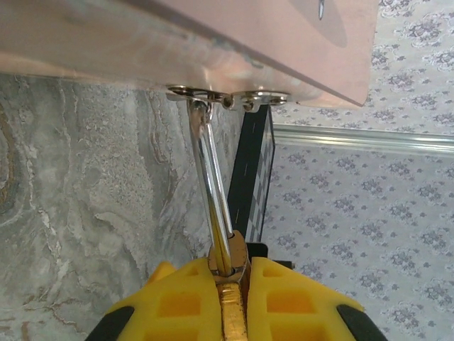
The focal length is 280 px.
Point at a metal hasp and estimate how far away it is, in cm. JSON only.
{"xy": [199, 110], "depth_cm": 6.8}
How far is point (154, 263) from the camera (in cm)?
24.3
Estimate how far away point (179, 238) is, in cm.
29.1
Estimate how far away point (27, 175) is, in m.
0.122
